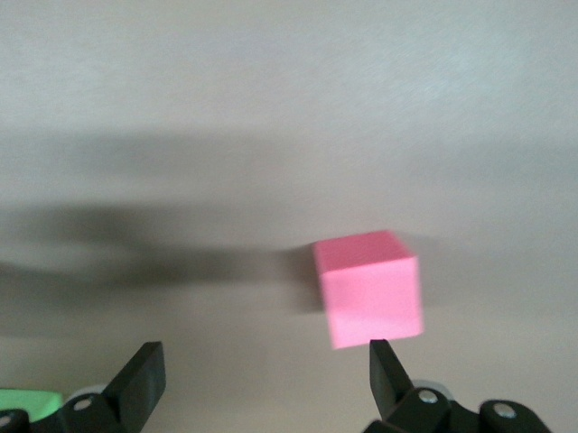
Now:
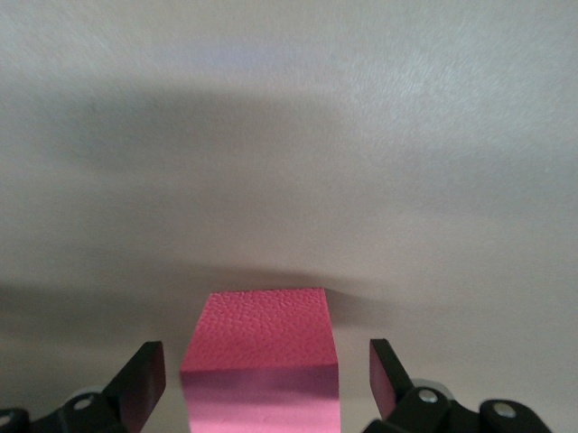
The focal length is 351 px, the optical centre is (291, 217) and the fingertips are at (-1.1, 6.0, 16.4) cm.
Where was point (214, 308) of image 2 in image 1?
[322, 247]
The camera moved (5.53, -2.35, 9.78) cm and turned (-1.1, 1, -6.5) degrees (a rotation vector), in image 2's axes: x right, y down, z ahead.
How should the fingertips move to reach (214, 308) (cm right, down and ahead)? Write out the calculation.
In image 1: (322, 247)
Lens distortion: small
Without the rotation = (322, 247) rotated by (1.1, -1, 6.5) degrees = (313, 243)
Parallax in x = 313 - 214 = 99 px
Pixels from centre = 313 - 291 = 22 px
Depth = (focal length * move right - pixels from centre * move ahead) / parallax = (351 * 5.53 - 22 * 9.78) / 99 = (1941.03 - 215.16) / 99 = 1725.87 / 99 = 17.4 cm
Right of the camera = (x - centre x) * depth / focal length = (214 - 291) * 17.4 / 351 = -3.8 cm
Down from the camera = (y - centre y) * depth / focal length = (308 - 217) * 17.4 / 351 = 4.5 cm
Offset = (right, down, depth) - fingertips = (-3.8, 4.5, 17.4) - (-1.1, 6.0, 16.4) = (-2.7, -1.5, 1.0) cm
Would closing now pinch that exact spot? maybe
